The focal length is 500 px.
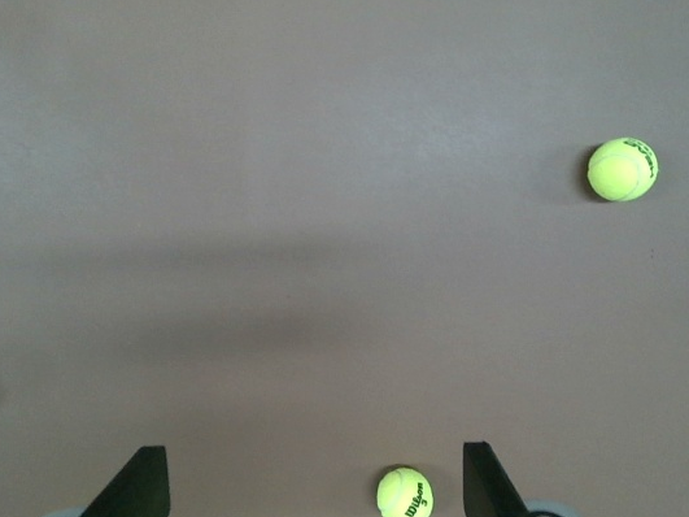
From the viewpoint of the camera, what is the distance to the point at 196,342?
615 mm

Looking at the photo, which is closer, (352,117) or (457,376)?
(352,117)

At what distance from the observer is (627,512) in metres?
0.635

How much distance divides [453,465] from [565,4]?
55.5 cm

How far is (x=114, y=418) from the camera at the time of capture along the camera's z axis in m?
0.634

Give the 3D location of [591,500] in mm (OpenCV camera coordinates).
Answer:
(319, 313, 634)

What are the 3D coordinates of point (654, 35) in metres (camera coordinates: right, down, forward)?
(0.338, -0.242, 0.543)

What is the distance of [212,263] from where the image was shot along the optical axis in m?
0.598

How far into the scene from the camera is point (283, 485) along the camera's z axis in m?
0.643

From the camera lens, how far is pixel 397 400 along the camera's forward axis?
0.619m

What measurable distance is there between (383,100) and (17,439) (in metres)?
0.625

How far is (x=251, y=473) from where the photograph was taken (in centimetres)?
64.1

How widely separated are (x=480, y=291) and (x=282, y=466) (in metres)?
0.335

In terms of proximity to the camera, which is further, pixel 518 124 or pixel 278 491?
pixel 278 491

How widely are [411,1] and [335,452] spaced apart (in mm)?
538

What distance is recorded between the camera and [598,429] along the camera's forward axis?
2.026 ft

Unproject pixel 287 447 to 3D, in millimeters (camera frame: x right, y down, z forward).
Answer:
(-73, 241, 634)

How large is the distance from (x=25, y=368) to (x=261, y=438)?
309 millimetres

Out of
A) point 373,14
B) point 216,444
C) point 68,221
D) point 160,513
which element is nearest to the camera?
point 160,513

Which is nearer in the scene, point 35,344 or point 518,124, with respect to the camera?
point 518,124

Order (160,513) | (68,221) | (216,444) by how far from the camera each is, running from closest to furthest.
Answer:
(160,513)
(68,221)
(216,444)

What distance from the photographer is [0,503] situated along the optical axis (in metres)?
0.657

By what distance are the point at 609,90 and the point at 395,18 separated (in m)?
0.250
